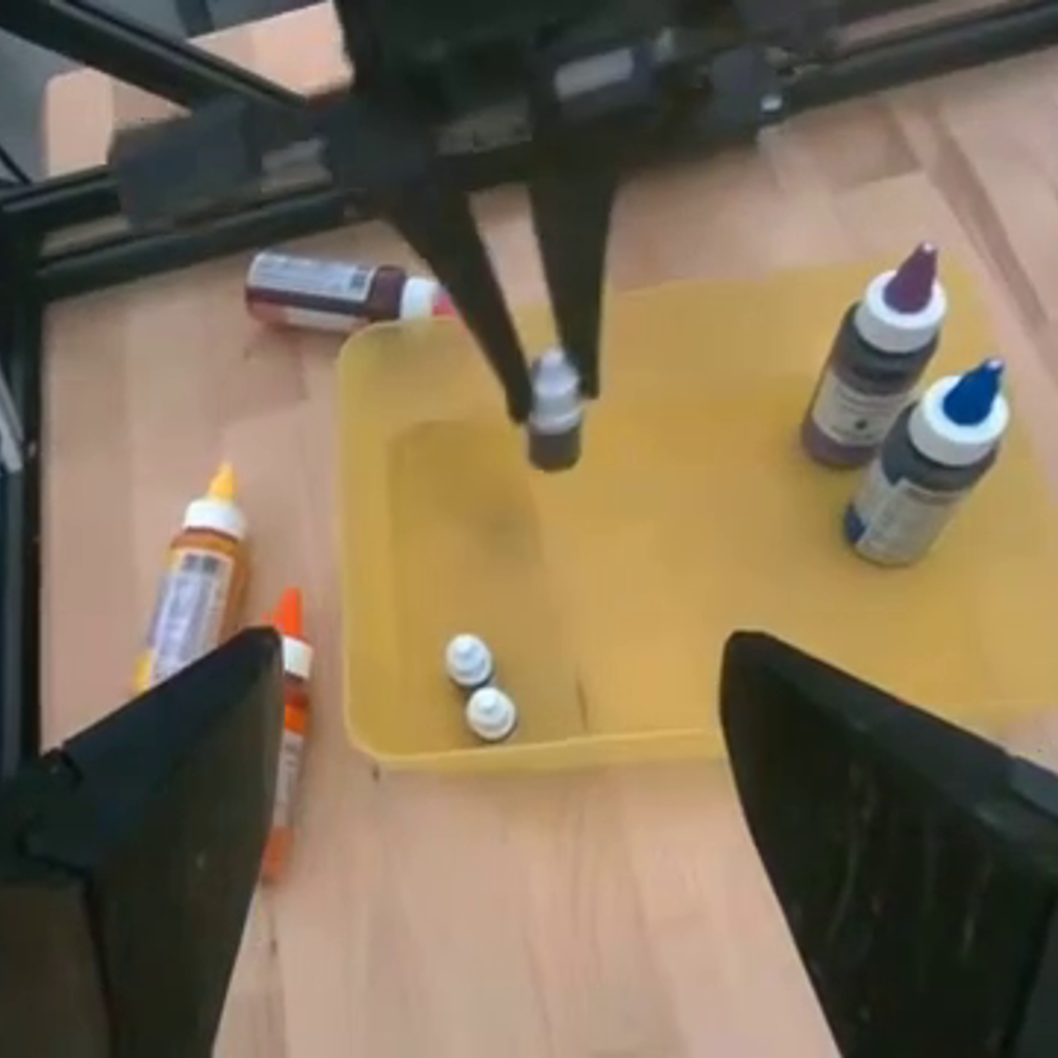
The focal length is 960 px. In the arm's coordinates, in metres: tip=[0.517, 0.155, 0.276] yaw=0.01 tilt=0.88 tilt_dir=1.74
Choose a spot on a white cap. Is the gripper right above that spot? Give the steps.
White cap: at (489, 709)
Where the gripper would land: (599, 937)
Offset right in the picture ≈ -0.033 m
Offset up in the picture ≈ 0.079 m
Picture right, in the arm's axes = (cos(yaw), sin(yaw)) = (cos(0.01), sin(0.01)) = (1.000, 0.010)
Picture up, in the arm's axes = (-sin(yaw), cos(yaw)) = (-0.010, 1.000)
Move = offset right * picture right + offset up * picture up = -0.033 * (1.000, 0.010) + 0.079 * (-0.010, 1.000) = (-0.034, 0.079) m
Target = tip + move = (0.517, 0.155) + (-0.034, 0.079) = (0.483, 0.234) m
Distance to move = sqrt((-0.034)^2 + 0.079^2) = 0.086 m
Lined up (within 0.02 m)? 0.086 >= 0.02, so no
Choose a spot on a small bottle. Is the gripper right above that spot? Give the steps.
Small bottle: at (201, 589)
Where the gripper would land: (599, 937)
Offset right in the picture ≈ -0.153 m
Offset up in the picture ≈ 0.136 m
Picture right, in the arm's axes = (cos(yaw), sin(yaw)) = (cos(0.01), sin(0.01)) = (1.000, 0.010)
Picture up, in the arm's axes = (-sin(yaw), cos(yaw)) = (-0.010, 1.000)
Move = offset right * picture right + offset up * picture up = -0.153 * (1.000, 0.010) + 0.136 * (-0.010, 1.000) = (-0.154, 0.134) m
Target = tip + move = (0.517, 0.155) + (-0.154, 0.134) = (0.363, 0.289) m
Distance to move = sqrt((-0.154)^2 + 0.134^2) = 0.204 m
Lined up (within 0.02 m)? 0.204 >= 0.02, so no
